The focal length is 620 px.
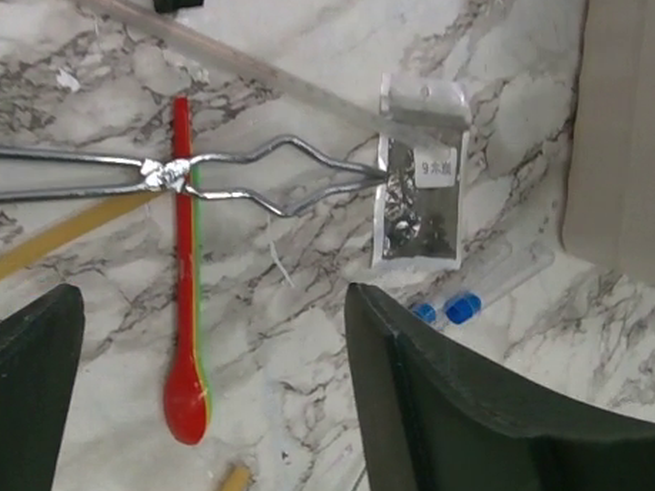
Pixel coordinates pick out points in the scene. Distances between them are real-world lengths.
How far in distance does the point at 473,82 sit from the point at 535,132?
6.1 centimetres

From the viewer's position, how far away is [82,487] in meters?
0.240

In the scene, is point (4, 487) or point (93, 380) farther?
point (93, 380)

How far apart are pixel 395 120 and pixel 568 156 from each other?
0.147 metres

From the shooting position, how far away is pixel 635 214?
0.357m

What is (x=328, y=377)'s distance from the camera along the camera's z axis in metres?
0.309

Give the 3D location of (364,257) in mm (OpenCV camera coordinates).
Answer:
(17, 6, 312)

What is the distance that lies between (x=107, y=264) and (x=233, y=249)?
5.6cm

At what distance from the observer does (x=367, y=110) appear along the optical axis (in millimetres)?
297

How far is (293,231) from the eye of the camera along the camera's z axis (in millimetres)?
284

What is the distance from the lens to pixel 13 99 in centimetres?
20.4

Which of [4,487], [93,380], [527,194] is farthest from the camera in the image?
[527,194]

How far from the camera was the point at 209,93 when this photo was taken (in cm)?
24.9

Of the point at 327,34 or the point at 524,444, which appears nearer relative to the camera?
the point at 524,444

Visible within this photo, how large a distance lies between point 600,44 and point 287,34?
20.7cm

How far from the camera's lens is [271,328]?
28.5cm

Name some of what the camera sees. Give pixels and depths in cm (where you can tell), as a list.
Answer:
- red-tipped dropper (187, 284): 25.2 cm
- thin glass rod (207, 50)

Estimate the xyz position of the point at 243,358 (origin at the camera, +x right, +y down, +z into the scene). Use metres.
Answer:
(-0.038, 0.051, 0.278)
